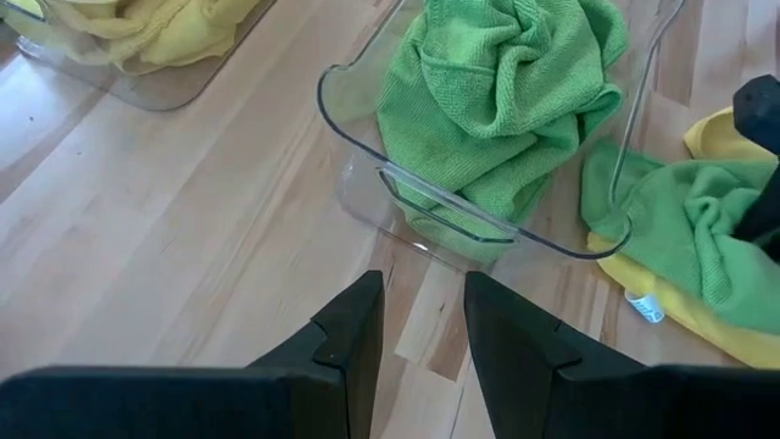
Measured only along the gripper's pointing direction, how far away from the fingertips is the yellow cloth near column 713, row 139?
25.7 centimeters
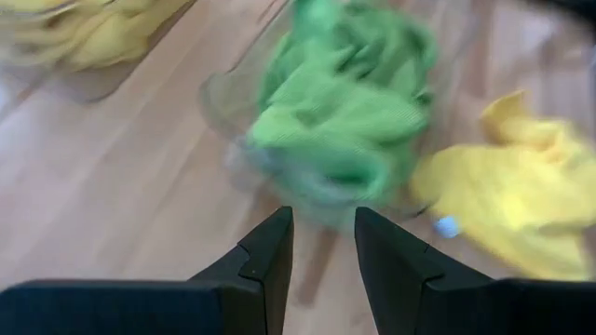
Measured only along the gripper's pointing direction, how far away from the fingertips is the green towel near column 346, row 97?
13.6 centimeters
